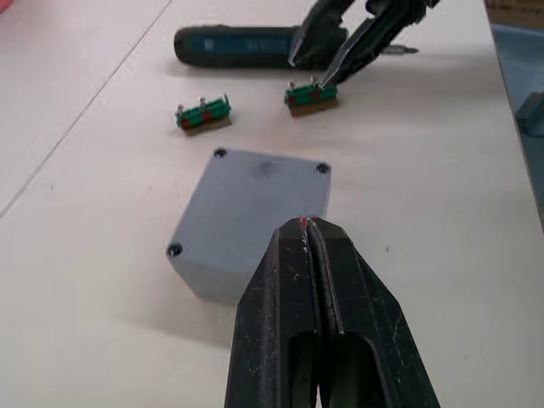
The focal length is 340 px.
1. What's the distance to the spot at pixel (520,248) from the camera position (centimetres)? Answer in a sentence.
Measured from the camera, the spot at pixel (520,248) is 21.4 cm away.
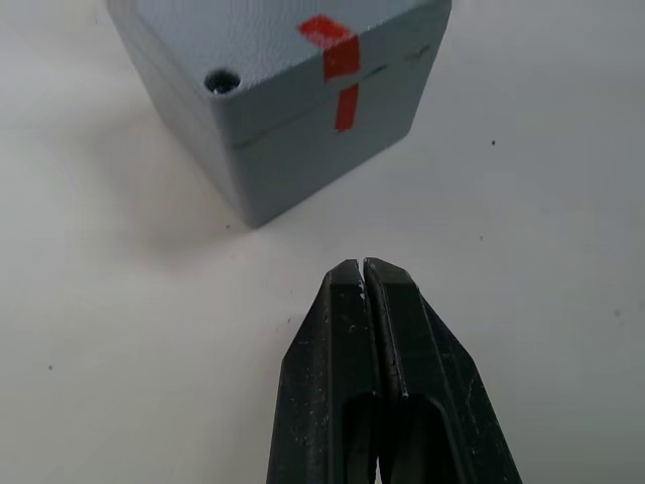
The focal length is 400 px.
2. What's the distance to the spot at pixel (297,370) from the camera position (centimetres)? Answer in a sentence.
Measured from the camera, the spot at pixel (297,370) is 6.3 cm away.
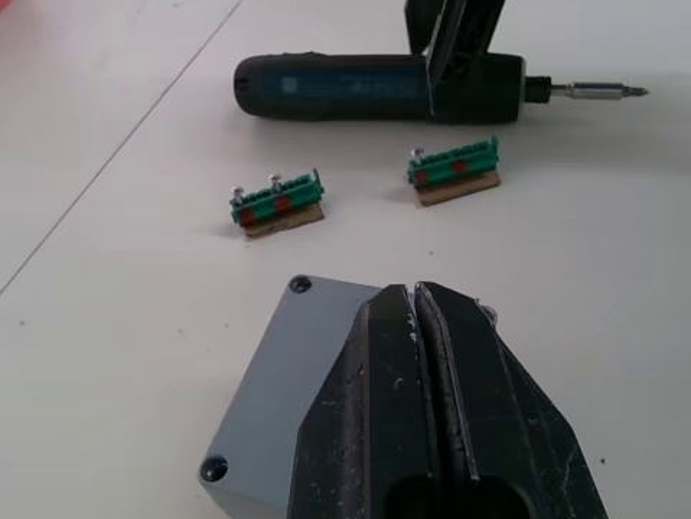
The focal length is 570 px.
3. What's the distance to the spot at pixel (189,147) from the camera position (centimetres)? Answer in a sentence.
Measured from the camera, the spot at pixel (189,147) is 35.3 cm away.
